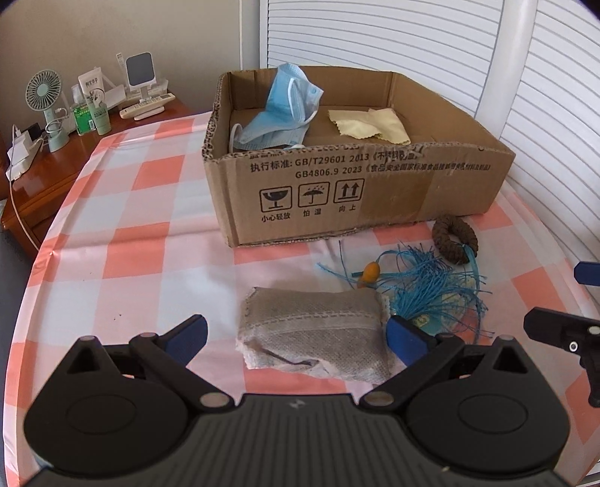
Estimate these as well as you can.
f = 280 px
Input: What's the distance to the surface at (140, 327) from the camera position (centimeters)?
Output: About 16.1cm.
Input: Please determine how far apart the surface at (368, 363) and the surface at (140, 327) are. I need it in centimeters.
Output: About 14.5cm.
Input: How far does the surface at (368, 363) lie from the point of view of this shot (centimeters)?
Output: About 13.4cm.
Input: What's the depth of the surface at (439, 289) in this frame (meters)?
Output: About 0.162m.
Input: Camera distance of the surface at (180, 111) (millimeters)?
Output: About 533mm.
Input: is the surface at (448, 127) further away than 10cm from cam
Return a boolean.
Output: True
